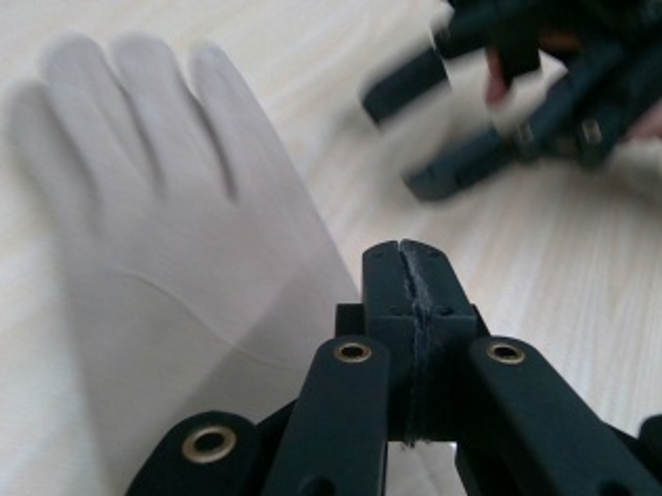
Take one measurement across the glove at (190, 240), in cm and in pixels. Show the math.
True size ≈ 10.0 cm
Opposite edges: (63, 275), (312, 208)
Apparent size = √((312 − 63)² + (275 − 208)²) = 258 px
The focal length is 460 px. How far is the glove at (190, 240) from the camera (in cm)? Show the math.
Distance = focal length × true size ÷ apparent size = 460 × 10.0 ÷ 258 = 17.8 cm
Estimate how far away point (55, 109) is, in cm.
20.0
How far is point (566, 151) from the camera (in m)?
0.167
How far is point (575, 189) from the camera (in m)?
0.266
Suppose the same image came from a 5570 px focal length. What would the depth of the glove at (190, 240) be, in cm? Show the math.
Distance = focal length × true size ÷ apparent size = 5570 × 10.0 ÷ 258 = 215.9 cm
